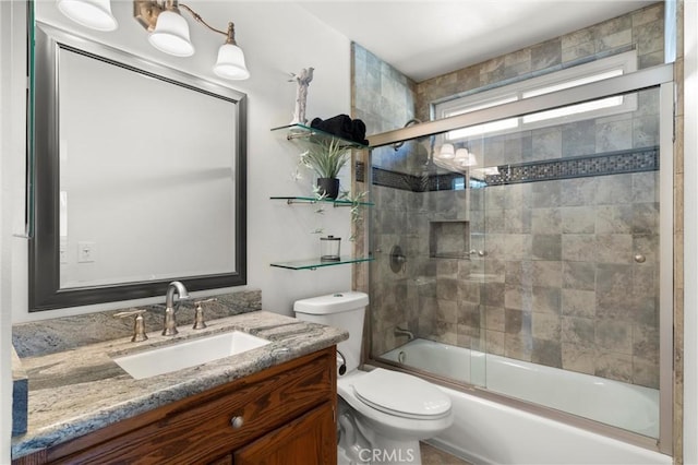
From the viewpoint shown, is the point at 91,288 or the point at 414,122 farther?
the point at 414,122

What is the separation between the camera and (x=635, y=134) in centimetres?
187

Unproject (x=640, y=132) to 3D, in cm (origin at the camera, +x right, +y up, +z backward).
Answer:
(151, 52, -181)

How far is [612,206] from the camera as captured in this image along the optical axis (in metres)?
2.09

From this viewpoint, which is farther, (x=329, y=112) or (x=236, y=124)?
(x=329, y=112)

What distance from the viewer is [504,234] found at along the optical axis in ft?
8.13

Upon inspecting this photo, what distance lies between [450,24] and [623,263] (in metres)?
1.74

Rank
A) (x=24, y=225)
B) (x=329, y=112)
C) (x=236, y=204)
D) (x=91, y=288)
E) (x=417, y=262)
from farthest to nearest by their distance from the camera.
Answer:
(x=417, y=262) → (x=329, y=112) → (x=236, y=204) → (x=91, y=288) → (x=24, y=225)

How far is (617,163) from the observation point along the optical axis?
6.68ft

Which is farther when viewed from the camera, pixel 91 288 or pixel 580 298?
pixel 580 298

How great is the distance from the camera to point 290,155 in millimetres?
1853

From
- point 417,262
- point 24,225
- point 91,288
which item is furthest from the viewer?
point 417,262

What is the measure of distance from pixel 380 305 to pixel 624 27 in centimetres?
223

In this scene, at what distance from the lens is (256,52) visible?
1.72 m

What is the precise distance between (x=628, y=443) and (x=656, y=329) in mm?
583

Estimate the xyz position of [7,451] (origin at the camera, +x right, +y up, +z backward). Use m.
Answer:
(-0.40, -0.25, -0.41)

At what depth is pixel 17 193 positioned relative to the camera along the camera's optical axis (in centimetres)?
44

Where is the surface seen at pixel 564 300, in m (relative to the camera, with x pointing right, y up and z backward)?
(1.40, -0.44, -2.27)

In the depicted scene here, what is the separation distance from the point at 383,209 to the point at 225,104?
1.27 m

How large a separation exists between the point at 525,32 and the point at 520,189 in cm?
98

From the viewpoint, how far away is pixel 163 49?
129 cm

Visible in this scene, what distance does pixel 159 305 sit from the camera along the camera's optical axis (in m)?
1.32

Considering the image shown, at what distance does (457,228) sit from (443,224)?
0.10m
